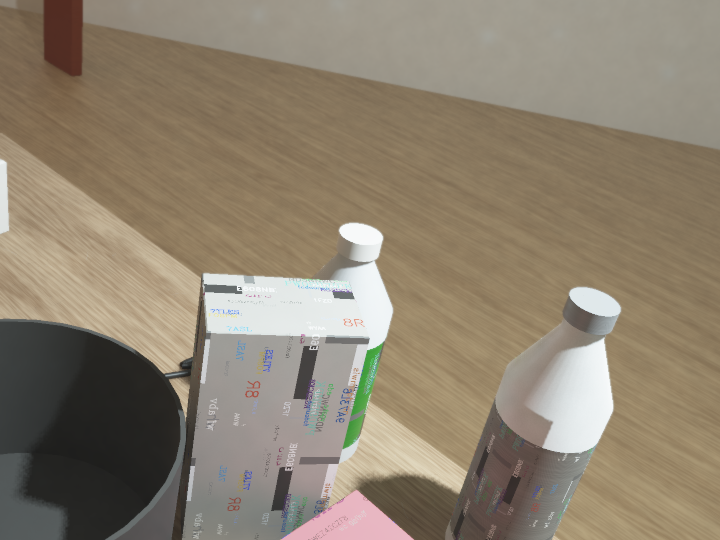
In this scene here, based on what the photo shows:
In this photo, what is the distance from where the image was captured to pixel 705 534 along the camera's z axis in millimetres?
1514

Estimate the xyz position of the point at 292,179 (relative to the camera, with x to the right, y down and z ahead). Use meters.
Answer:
(-0.223, -0.298, 2.556)

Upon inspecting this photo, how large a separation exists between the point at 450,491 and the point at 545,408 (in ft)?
0.567

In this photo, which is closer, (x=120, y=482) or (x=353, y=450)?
(x=120, y=482)

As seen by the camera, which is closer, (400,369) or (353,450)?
(353,450)

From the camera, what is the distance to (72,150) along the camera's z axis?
2419 millimetres

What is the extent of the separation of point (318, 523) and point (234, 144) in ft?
7.662

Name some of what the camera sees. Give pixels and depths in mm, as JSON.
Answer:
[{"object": "bottle", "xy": [535, 444], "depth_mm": 464}, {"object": "box", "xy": [267, 405], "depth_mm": 455}]

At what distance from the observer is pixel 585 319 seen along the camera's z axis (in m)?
0.440

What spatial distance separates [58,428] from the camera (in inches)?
21.00

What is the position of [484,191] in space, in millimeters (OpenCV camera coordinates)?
(447, -282, 2791)

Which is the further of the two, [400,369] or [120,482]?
[400,369]

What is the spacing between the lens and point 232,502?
0.492 metres

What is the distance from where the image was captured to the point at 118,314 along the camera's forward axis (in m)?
0.705

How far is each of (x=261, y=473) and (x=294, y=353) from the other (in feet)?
0.312

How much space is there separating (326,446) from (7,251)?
443mm

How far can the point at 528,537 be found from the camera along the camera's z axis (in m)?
0.500

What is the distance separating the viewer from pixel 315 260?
6.987 ft
